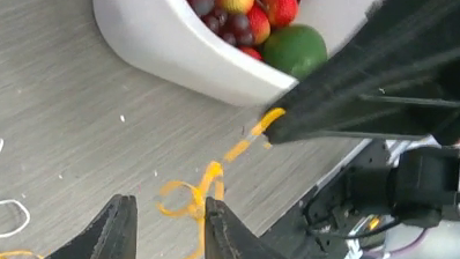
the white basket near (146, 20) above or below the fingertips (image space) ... above
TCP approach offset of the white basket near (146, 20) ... 8.1 inches
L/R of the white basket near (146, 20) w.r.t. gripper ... left
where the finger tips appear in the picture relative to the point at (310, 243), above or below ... above
